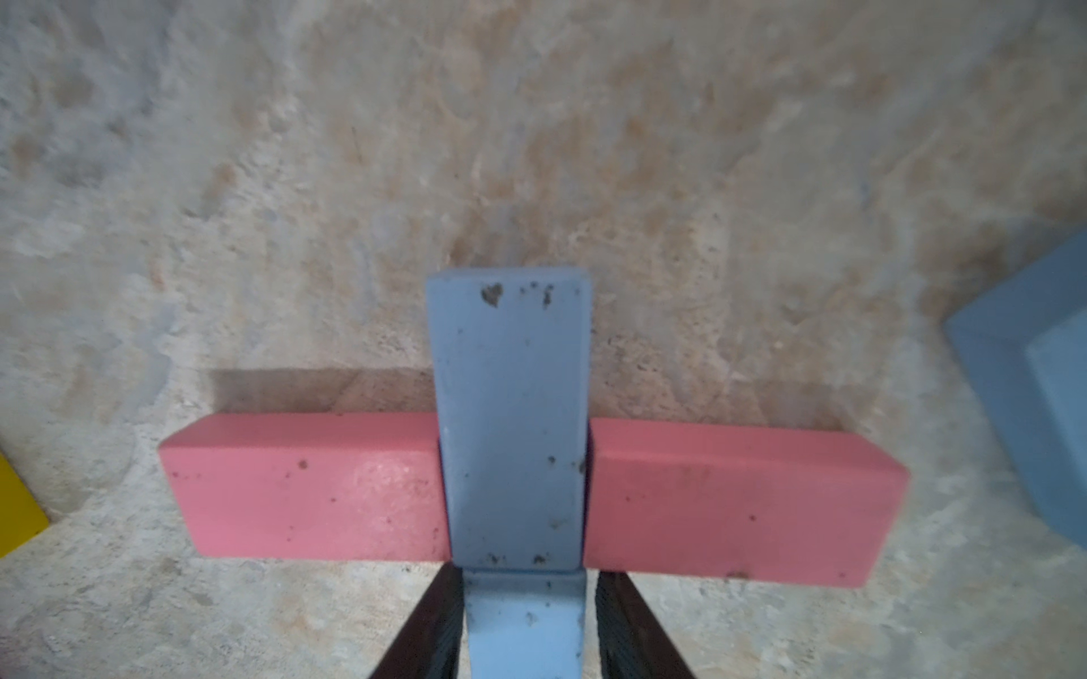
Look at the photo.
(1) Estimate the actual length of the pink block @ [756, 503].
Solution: Approx. 6.1 centimetres
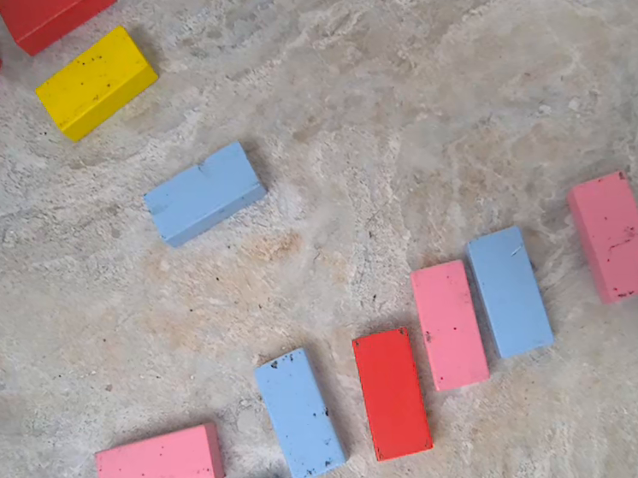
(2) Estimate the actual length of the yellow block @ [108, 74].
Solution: Approx. 6.0 centimetres
